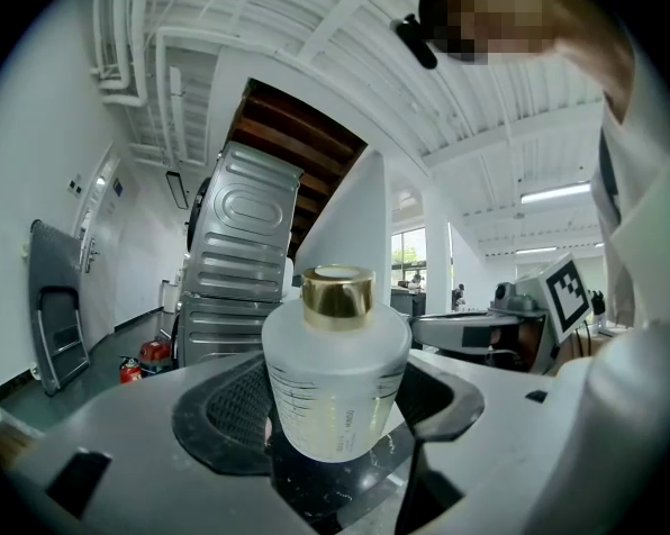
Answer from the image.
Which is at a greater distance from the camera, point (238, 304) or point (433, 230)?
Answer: point (433, 230)
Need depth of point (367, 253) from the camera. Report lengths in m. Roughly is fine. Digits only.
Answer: 1.5
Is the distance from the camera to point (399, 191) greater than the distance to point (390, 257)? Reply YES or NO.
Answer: YES
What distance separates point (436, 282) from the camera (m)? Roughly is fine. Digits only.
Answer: 1.7
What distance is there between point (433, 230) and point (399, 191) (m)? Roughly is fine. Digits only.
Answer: 1.6
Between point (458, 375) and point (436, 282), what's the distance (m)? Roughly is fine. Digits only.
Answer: 2.0
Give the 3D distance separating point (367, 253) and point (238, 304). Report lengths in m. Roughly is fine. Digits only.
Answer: 1.1
